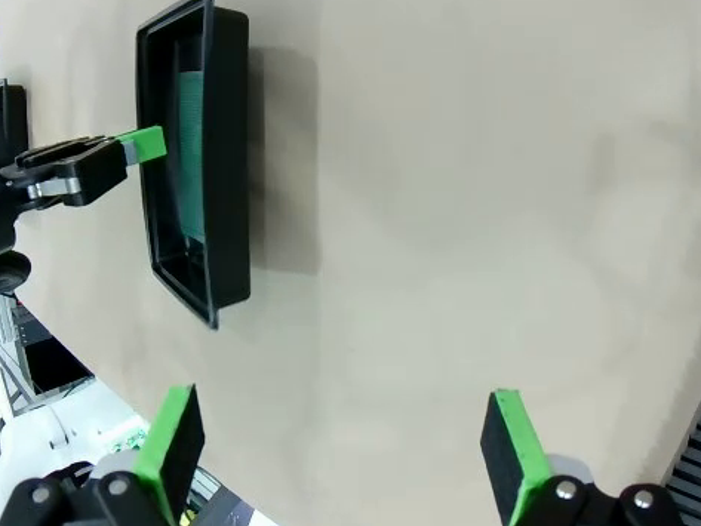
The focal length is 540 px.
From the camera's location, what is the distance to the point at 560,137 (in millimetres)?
209

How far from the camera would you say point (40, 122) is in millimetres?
558

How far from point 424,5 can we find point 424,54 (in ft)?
0.080

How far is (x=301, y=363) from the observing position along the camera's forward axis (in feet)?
1.138

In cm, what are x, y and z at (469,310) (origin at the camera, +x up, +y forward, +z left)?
(-2.4, 25.8, -5.9)

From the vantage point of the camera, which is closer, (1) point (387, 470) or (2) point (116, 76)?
(1) point (387, 470)

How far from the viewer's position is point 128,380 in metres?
0.541

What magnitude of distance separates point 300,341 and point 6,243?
0.655 ft

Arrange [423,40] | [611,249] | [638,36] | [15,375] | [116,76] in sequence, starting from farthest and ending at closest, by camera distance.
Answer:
[15,375]
[116,76]
[423,40]
[611,249]
[638,36]

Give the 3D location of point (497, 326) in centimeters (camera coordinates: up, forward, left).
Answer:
(-3.1, 25.1, -7.2)

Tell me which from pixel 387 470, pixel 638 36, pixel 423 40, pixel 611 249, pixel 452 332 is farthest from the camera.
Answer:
pixel 387 470

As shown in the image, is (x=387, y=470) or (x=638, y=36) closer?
(x=638, y=36)

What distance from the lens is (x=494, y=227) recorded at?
240 mm

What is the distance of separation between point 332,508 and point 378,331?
0.162 meters

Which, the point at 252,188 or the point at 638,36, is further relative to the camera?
the point at 252,188

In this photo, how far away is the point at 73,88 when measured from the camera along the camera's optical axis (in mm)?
480

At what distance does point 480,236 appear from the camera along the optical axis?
0.245 metres

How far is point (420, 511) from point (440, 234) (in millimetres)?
181

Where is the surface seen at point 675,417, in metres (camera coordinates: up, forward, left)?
(-0.070, 0.201, -0.147)

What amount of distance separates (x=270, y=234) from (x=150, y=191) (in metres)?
0.114

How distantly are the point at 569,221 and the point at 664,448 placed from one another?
0.117m

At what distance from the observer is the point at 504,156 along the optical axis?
0.228 meters

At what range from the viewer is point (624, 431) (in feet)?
0.715
